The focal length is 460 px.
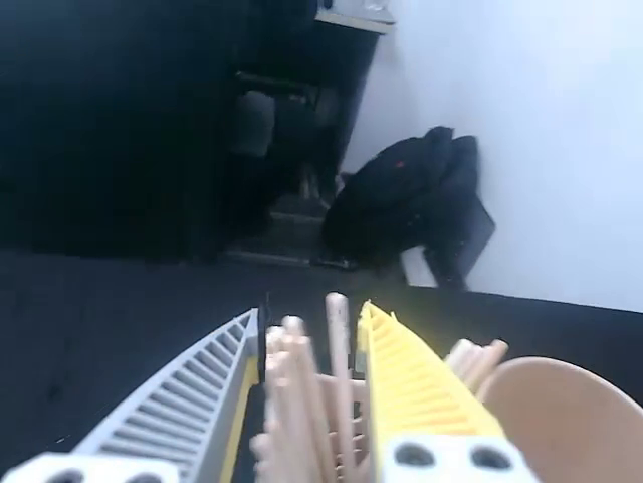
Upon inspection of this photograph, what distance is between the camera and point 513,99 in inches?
37.53

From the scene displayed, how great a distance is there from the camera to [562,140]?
0.837 metres

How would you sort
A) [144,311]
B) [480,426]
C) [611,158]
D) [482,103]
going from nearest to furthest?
[480,426], [144,311], [611,158], [482,103]

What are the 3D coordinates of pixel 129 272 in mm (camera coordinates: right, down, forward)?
(-161, 32, 408)

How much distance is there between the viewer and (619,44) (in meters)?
0.722

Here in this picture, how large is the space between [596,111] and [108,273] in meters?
0.789

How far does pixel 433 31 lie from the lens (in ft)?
3.988

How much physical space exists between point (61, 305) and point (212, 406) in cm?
33.4

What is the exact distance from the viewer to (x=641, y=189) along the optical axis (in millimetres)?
697

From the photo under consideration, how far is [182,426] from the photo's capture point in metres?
0.082

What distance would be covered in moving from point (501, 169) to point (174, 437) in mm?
1018

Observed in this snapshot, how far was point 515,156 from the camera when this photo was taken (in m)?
0.948

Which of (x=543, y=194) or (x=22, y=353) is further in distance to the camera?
(x=543, y=194)

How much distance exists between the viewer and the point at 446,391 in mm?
89

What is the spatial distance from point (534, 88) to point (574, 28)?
12.3 centimetres

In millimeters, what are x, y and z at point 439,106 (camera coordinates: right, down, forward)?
(337, -337, 1194)

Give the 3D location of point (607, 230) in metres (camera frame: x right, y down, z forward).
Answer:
(0.486, -0.008, 0.751)

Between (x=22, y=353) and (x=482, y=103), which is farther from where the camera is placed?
(x=482, y=103)

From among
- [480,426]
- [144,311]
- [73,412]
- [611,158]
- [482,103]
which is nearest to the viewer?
[480,426]

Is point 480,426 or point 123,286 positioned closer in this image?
point 480,426

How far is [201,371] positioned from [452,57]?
47.68 inches

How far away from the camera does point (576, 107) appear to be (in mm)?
807

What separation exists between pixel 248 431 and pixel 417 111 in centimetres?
113.4
